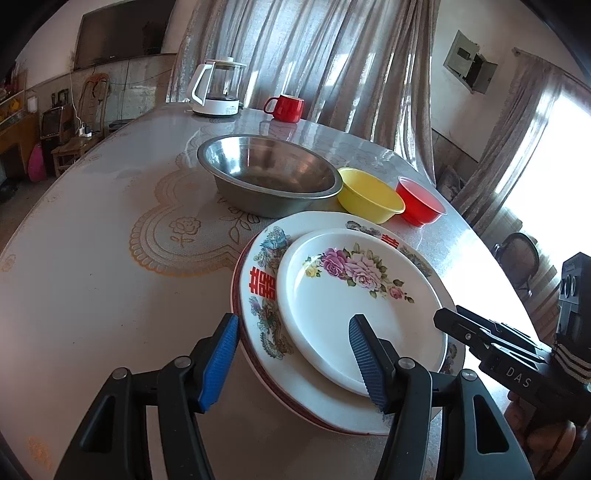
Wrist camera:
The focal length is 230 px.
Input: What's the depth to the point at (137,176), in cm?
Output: Approximately 23.8 cm
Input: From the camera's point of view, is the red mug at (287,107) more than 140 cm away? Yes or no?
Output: No
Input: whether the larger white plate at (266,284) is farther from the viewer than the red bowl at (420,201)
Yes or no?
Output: No
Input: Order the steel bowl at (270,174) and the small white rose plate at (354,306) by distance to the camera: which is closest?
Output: The small white rose plate
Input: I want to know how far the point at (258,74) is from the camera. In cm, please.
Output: Approximately 126.6 cm
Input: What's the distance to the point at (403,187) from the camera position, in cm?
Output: Approximately 34.1 cm
